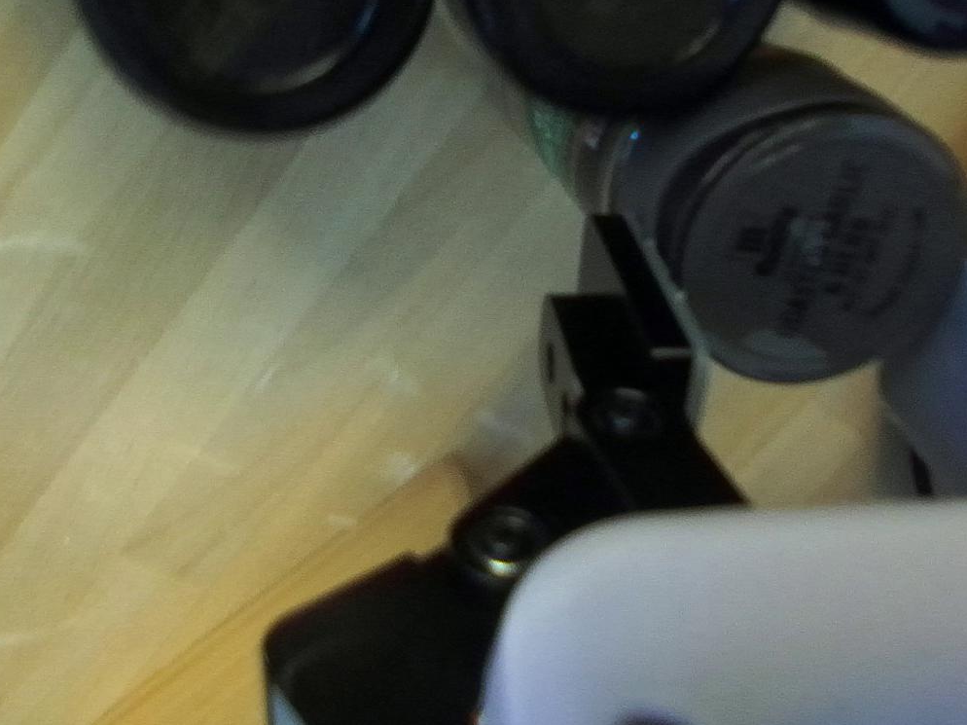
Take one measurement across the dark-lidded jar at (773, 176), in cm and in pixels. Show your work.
Physical size: about 3.5 cm
Endpoints: (666, 270), (870, 92)
Size in pixels = sqrt((870 - 666)^2 + (270 - 92)^2) = 271 px
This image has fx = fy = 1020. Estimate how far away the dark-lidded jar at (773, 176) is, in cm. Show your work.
Depth = focal length * physical size / size in pixels = 1020 * 3.5 / 271 = 13.2 cm
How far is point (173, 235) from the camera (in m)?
0.249
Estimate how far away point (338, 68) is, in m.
0.128
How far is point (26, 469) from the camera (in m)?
0.270
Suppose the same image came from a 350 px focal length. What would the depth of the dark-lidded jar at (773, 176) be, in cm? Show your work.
Depth = focal length * physical size / size in pixels = 350 * 3.5 / 271 = 4.5 cm
